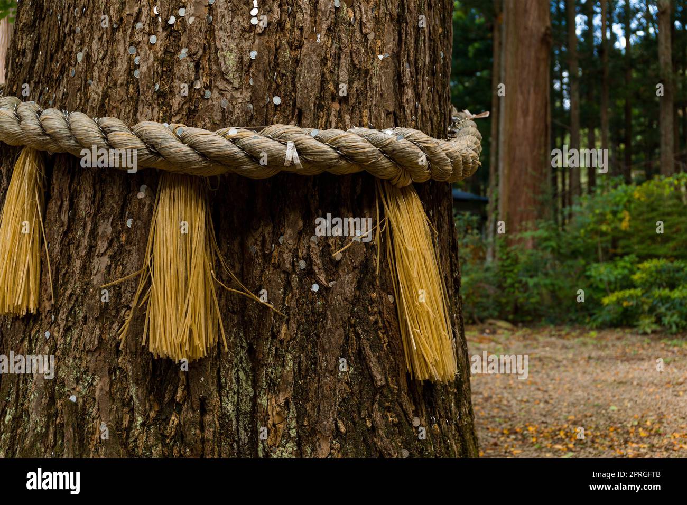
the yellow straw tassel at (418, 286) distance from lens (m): 2.14
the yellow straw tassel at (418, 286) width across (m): 0.12
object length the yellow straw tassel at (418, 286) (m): 0.46
